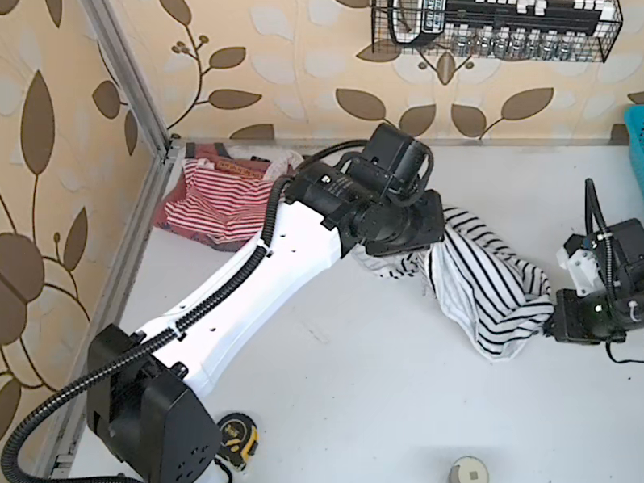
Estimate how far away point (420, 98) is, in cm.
118.1
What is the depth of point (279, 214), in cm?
53.7
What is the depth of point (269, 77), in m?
1.137
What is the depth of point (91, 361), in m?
0.453
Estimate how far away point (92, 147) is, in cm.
100.7
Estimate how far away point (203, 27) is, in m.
1.066
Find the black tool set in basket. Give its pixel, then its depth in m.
(488, 15), 0.851 m
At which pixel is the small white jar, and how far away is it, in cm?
(469, 477), 72.2 cm
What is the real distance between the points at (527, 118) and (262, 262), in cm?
83.5
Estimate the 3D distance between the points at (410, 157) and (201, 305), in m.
0.259
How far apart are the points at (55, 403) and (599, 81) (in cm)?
102.9
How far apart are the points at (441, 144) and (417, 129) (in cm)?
6.1
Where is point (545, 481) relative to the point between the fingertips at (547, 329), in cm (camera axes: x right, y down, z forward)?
-1.3, 20.1, -4.5
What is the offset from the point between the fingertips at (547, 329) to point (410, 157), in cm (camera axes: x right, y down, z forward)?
-20.2, -23.2, -24.5
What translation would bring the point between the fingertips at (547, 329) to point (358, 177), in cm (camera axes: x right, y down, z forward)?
-25.5, -21.0, -25.5
